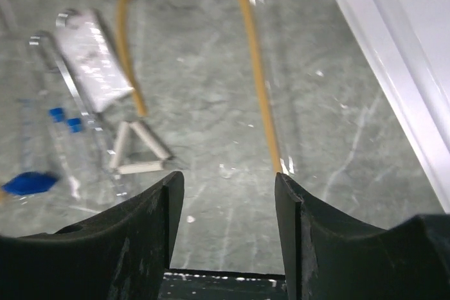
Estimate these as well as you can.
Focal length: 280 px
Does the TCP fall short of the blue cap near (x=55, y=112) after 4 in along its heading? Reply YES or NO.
YES
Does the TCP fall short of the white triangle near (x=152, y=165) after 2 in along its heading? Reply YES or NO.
YES
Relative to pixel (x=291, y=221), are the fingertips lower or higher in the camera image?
In the camera image, the fingertips appear higher than pixel (x=291, y=221).
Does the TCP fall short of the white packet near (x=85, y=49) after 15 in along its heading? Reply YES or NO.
NO
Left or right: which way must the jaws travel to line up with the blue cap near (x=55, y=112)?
Compared with the jaws, the blue cap near (x=55, y=112) is off to the left.
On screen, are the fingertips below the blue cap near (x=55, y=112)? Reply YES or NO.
YES.
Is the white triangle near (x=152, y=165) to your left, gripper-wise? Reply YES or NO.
YES
